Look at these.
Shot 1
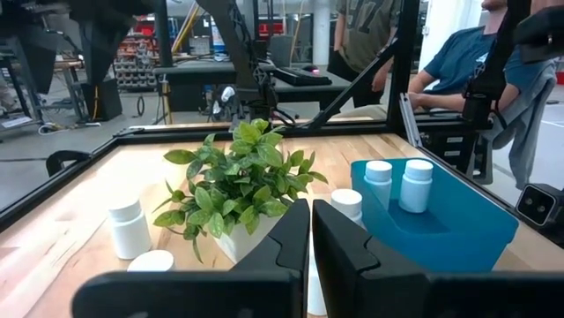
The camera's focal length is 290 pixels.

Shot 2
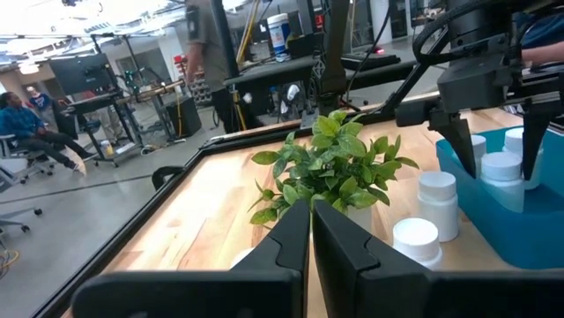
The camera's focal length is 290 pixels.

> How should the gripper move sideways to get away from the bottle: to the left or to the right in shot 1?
left
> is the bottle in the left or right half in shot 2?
right
